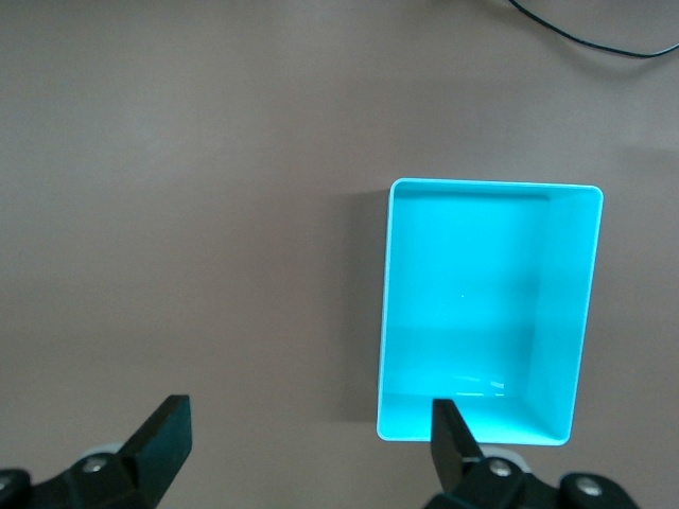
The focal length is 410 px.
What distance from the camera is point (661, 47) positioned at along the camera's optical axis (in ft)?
1.74

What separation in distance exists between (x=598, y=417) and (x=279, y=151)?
610 millimetres

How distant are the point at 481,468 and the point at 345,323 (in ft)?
1.60

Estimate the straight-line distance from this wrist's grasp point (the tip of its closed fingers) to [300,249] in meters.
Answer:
0.42

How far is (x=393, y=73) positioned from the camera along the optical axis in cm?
53.5

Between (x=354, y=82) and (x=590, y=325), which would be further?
(x=590, y=325)

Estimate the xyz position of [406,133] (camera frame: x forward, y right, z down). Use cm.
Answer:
(54.7, 8.6, -16.4)

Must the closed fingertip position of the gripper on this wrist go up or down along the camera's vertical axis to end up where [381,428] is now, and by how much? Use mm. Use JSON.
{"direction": "down", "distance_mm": 164}

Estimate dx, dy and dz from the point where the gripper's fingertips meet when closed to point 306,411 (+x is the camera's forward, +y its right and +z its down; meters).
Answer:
(0.447, -0.043, 0.173)

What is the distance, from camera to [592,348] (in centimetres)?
59.4

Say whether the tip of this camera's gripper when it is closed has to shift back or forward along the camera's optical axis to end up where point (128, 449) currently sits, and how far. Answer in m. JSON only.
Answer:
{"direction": "back", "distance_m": 0.049}

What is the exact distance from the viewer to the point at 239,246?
1.875 feet

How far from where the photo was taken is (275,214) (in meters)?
0.56

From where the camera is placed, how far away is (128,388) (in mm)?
606

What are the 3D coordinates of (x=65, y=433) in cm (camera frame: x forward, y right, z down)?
(61.7, -42.0, 26.9)

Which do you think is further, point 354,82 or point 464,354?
point 464,354

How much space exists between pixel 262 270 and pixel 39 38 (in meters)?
0.42

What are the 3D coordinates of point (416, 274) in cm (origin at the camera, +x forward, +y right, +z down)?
(57.7, 10.4, 2.5)

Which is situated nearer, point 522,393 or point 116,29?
point 116,29

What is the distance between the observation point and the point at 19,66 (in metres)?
0.53

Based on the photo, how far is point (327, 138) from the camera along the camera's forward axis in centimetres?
54.8

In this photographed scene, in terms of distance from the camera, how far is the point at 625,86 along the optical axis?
0.54 m

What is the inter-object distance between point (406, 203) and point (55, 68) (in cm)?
49.7

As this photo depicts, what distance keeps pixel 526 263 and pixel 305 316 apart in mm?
322

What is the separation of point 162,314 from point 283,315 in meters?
0.17
